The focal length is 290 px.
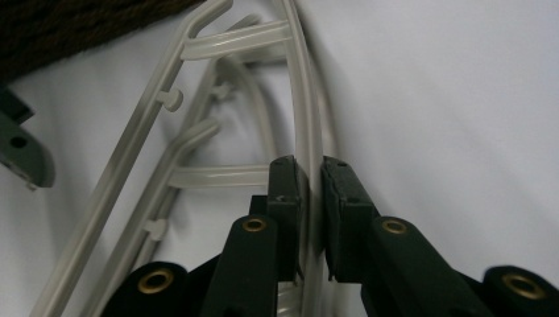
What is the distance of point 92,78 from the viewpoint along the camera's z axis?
0.607 feet

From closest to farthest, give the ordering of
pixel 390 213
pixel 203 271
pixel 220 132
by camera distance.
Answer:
pixel 203 271, pixel 390 213, pixel 220 132

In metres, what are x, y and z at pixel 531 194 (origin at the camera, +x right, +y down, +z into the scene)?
(0.127, 0.018, 0.142)

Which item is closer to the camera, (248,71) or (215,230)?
(215,230)

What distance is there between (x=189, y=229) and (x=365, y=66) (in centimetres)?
14.0

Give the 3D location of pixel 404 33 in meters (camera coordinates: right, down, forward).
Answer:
(0.082, -0.081, 0.186)

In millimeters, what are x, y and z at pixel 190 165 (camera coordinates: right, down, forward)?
(-48, 4, 156)

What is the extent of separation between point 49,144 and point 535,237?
0.863 feet

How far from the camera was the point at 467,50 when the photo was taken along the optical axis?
0.585ft

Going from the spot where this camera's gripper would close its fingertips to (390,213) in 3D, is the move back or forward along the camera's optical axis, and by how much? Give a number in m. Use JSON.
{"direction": "forward", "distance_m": 0.031}

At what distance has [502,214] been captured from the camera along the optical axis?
0.140 meters

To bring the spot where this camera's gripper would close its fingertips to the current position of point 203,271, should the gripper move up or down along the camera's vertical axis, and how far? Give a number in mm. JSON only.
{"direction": "down", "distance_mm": 18}

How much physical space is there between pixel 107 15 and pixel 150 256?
0.151 metres

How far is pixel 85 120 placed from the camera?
0.567ft

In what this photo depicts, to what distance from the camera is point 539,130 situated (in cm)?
15.6

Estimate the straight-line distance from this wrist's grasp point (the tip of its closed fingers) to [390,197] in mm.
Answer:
60

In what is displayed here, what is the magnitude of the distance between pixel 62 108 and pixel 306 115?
0.164 meters

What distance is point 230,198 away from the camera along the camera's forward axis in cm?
14.7

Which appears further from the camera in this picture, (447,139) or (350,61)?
(350,61)

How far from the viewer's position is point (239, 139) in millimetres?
162

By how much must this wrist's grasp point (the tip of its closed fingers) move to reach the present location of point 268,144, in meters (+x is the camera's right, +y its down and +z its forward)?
(-0.014, -0.014, 0.039)

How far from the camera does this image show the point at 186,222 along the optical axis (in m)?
0.146

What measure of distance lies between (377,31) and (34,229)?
231mm

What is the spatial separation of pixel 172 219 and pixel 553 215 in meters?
0.188

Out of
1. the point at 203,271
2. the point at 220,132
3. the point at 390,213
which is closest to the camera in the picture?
the point at 203,271

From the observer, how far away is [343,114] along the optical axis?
0.543 ft
